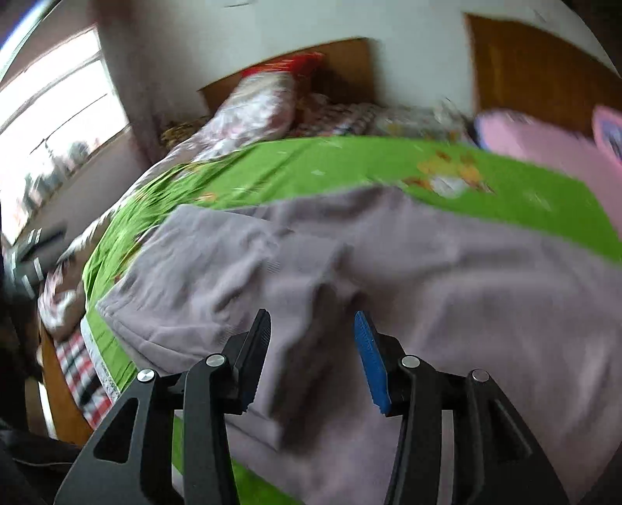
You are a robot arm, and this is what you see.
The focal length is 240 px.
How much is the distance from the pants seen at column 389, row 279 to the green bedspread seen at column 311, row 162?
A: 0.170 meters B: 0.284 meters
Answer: B: 0.284 meters
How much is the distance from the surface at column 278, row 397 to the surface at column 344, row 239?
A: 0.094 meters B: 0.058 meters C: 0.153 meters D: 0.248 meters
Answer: C: 0.153 meters
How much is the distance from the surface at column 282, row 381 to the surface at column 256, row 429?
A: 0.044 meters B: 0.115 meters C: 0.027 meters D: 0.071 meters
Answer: A: 0.044 meters
